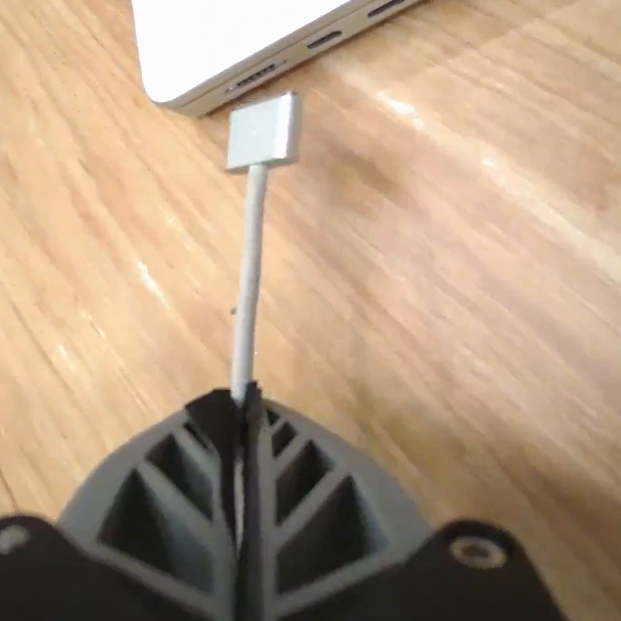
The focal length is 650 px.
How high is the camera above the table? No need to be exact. 0.12m.
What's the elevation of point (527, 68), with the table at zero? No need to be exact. 0.00m.
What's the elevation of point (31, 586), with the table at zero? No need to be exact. 0.08m.
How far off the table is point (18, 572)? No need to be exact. 0.08m.
